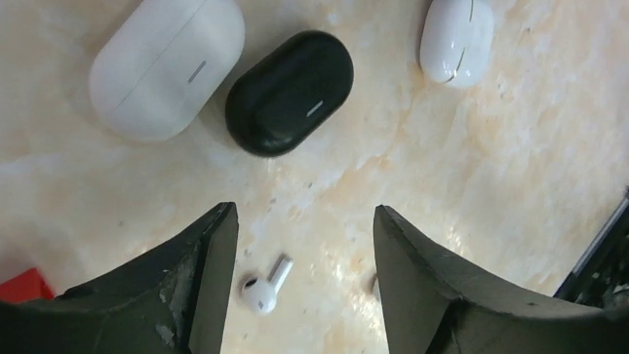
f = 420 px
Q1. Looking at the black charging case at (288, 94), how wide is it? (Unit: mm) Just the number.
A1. 37

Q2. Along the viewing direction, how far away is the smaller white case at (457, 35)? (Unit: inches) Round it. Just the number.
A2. 9

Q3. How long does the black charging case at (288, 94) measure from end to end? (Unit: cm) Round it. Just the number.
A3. 6

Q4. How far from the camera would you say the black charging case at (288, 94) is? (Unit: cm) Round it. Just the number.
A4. 18

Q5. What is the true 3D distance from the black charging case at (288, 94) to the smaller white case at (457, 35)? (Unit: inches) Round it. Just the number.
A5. 4

